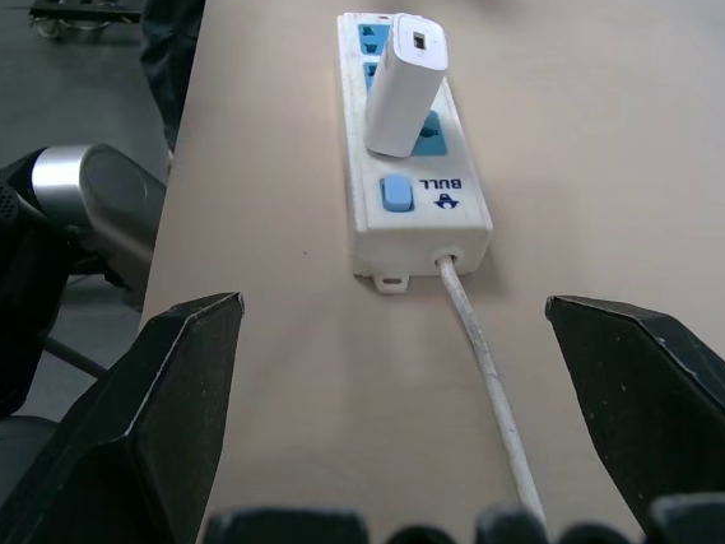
the charger at column 405, row 85 distance to camera ... 7.7 in
depth of pixel column 126, row 409 ... 2.3 in
depth to pixel column 463, row 372 ... 8.0 in
